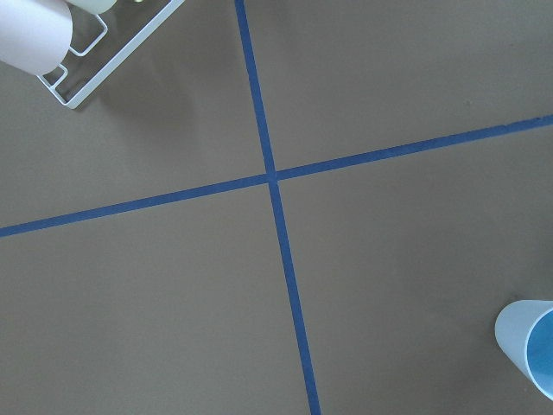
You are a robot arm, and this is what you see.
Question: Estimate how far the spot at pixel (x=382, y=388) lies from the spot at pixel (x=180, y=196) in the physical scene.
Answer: 0.280 metres

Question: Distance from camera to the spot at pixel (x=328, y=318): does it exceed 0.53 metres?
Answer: No

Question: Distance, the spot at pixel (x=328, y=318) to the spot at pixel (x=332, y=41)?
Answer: 0.283 metres

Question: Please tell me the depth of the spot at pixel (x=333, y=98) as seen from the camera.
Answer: 0.412 metres

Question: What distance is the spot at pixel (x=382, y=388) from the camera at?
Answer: 0.391 metres

